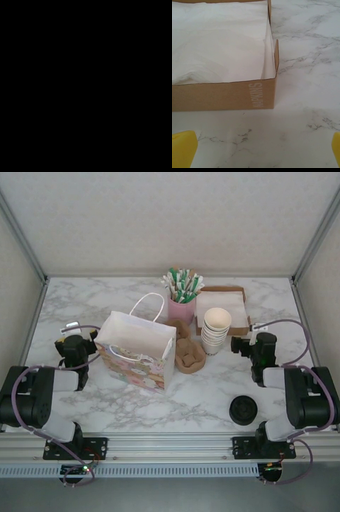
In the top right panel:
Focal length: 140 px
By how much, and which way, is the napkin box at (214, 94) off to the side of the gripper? 4.9 cm left, roughly.
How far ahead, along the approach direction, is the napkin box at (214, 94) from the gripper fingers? 4.8 cm from the fingertips.
